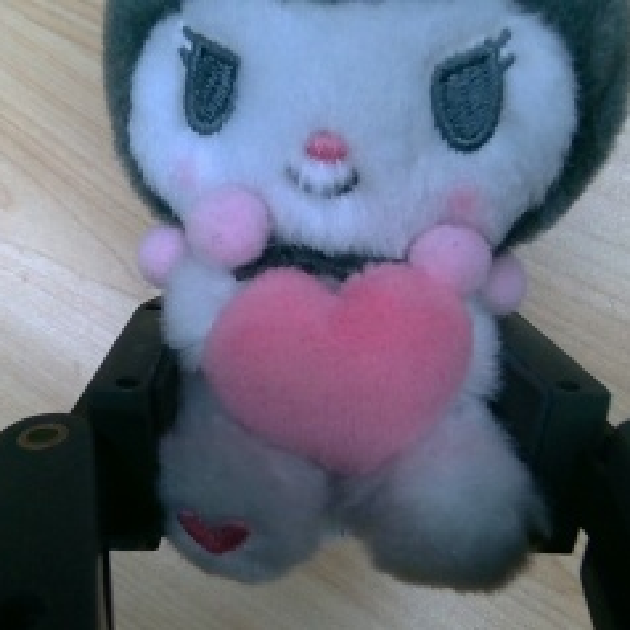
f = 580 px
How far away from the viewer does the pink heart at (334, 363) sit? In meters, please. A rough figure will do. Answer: 0.06 m
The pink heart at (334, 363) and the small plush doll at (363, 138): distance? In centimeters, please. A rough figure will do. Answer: 2 cm
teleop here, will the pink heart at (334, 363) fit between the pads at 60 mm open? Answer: yes
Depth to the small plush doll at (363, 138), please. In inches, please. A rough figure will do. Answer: 2 in
